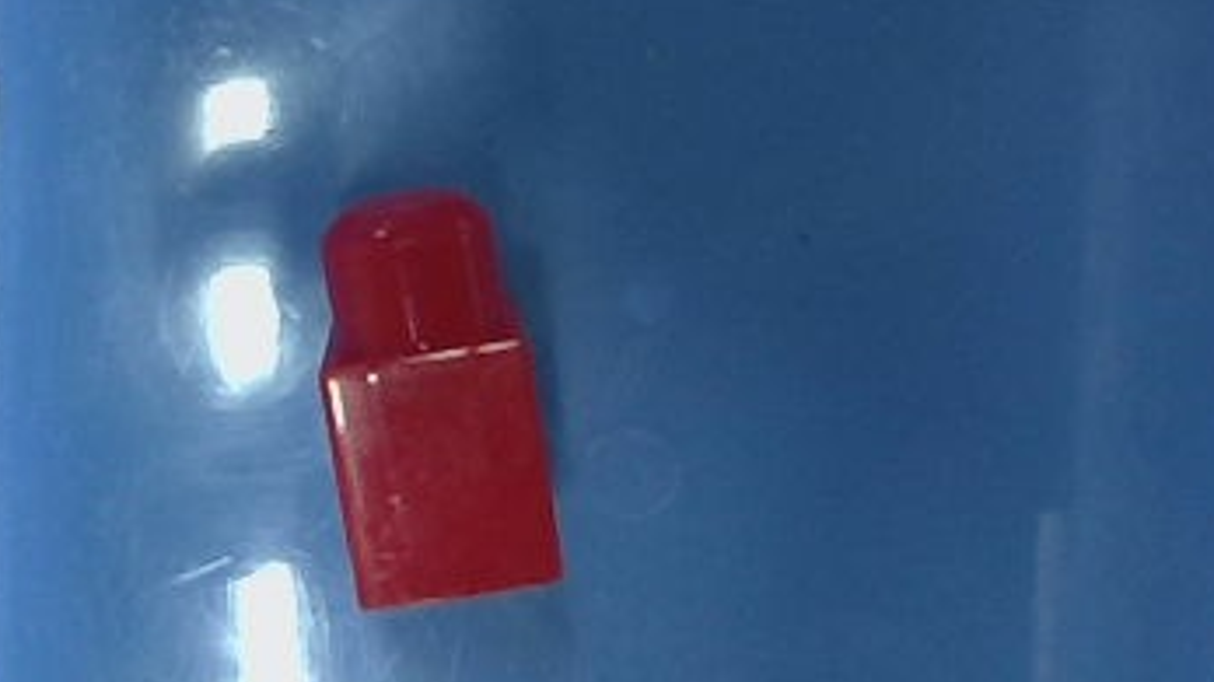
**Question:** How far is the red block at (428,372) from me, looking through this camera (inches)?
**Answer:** approximately 9.1 in

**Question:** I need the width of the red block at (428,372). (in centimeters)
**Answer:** approximately 3.0 cm

